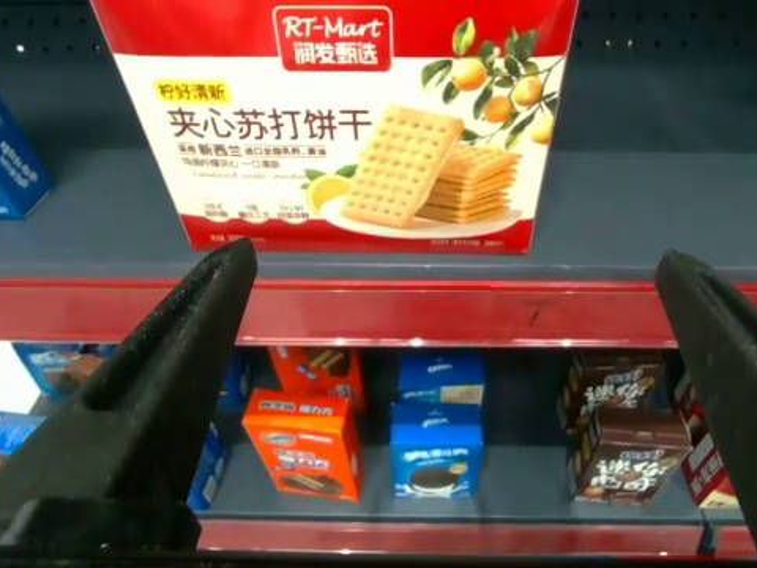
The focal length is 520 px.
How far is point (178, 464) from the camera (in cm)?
8.9
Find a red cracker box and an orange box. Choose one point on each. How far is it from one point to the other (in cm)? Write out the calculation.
Red cracker box: at (346, 117), depth ≈ 27.3 cm
Orange box: at (317, 371), depth ≈ 63.6 cm
Offset across the image ≈ 20.8 cm
Depth offset = 63.6 − 27.3 = 36.3 cm
Total distance = √(offset across the image² + depth offset²) = √(20.8² + 36.3²) = 41.8 cm
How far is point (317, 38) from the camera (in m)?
0.244
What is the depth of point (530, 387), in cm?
73.0
